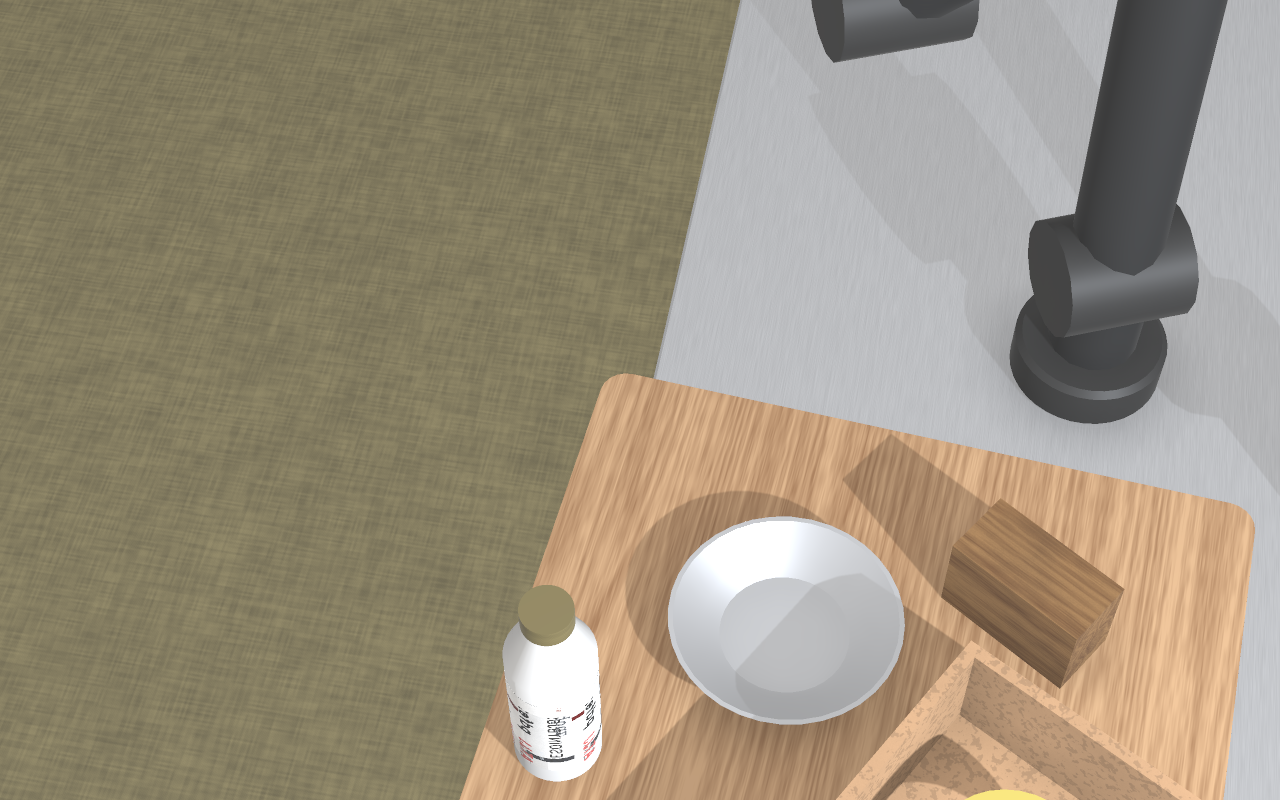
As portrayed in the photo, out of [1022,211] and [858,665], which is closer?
[858,665]

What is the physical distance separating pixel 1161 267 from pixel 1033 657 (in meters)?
0.248

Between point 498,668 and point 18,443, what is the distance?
623 millimetres

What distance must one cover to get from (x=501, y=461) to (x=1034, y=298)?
1.050m

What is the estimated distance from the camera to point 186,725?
213.7cm

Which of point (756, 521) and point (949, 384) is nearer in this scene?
point (756, 521)

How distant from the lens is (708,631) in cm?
125.5

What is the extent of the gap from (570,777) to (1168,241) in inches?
19.00

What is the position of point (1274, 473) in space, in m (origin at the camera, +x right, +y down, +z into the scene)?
(0.406, 0.047, 1.327)

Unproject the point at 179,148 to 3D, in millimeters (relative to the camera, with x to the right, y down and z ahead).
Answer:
(-576, -315, 2593)

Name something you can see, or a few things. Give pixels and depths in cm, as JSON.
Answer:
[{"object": "bottle", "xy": [553, 686], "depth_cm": 111.5}, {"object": "plate", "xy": [786, 620], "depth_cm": 126.3}]

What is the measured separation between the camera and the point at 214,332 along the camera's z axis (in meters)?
2.428

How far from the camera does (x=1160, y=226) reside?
1.228 metres

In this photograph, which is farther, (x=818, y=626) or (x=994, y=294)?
(x=994, y=294)

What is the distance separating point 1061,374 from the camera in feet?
4.364

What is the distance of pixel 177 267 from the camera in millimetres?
2484

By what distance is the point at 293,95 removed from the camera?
8.673 ft

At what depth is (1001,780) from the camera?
1.203 m
